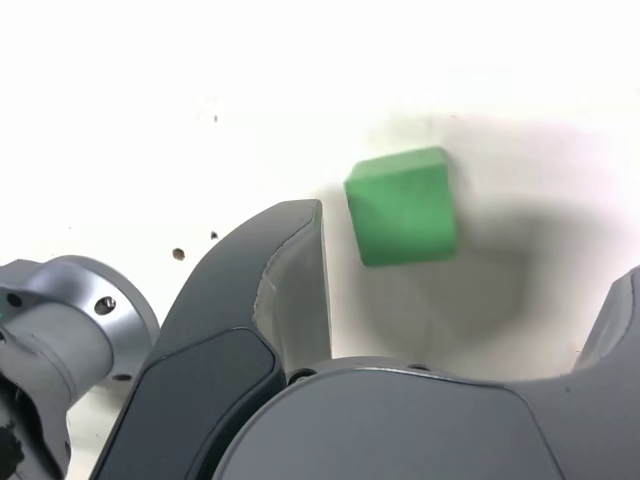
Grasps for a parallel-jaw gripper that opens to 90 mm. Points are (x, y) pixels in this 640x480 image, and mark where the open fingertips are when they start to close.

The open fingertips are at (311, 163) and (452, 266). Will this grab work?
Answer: Yes

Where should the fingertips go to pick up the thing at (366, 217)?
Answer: [[339, 209], [475, 185]]

